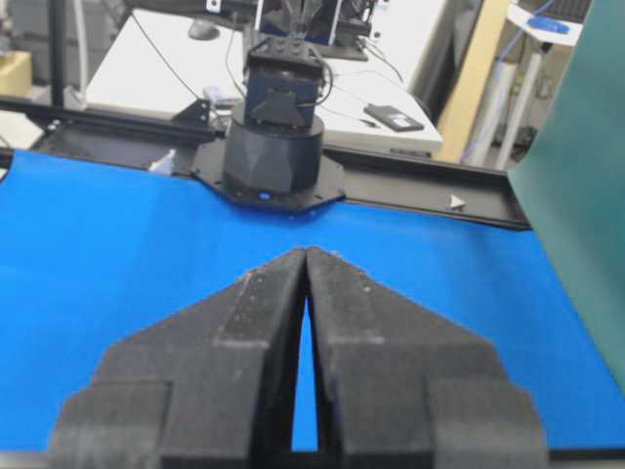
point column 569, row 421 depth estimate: 54.5 centimeters.
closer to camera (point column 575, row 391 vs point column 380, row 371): Point column 380, row 371.
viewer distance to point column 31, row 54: 281.4 centimeters.
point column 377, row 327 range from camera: 9.1 centimeters.
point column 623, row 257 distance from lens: 58.1 centimeters.
